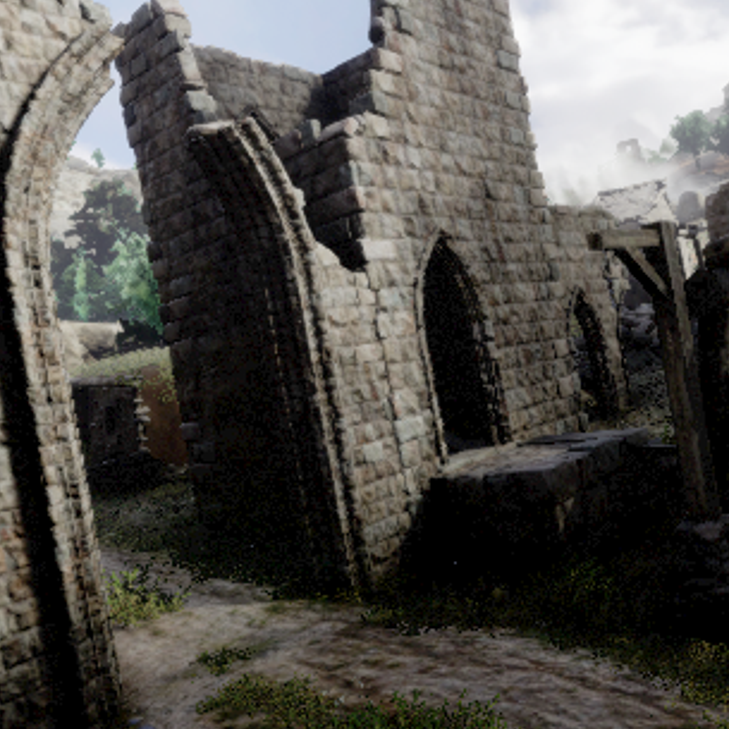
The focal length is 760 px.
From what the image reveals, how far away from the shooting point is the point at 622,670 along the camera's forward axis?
25.2 feet

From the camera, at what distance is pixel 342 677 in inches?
334

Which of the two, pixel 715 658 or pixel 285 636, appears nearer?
pixel 715 658

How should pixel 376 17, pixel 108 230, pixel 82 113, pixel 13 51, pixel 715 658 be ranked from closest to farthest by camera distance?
pixel 715 658
pixel 13 51
pixel 82 113
pixel 376 17
pixel 108 230

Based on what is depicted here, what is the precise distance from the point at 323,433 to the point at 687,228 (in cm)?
4494

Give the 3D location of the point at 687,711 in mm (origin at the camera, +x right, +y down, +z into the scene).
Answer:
(2978, 3169, 6782)

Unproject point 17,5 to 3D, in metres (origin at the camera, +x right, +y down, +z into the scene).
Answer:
(-3.77, -3.97, 8.81)

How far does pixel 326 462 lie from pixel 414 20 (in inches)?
332

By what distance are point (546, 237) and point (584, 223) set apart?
4.45 m

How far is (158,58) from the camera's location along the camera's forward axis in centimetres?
1545

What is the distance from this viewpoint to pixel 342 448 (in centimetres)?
1102

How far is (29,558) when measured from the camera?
8082mm

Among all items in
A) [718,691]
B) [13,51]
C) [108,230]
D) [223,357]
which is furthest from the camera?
[108,230]

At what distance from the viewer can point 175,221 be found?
15671mm

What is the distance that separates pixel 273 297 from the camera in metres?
11.0

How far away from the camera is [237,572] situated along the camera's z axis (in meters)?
12.5

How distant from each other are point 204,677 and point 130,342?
35395 millimetres

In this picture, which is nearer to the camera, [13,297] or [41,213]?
[13,297]

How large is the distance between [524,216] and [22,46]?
10.0 m

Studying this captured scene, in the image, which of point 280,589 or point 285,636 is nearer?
point 285,636

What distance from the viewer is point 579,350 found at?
27.6m

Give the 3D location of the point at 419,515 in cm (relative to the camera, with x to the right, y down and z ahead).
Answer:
(93, 239, 1216)

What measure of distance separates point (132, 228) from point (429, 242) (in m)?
51.8
